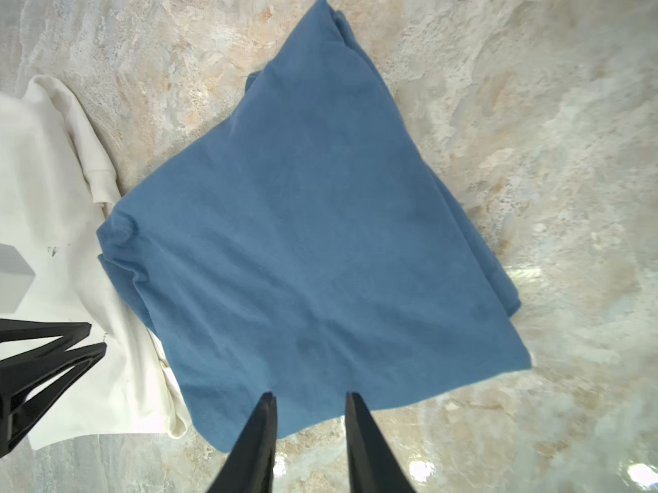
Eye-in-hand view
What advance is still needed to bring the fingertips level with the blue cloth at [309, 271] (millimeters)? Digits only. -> 98
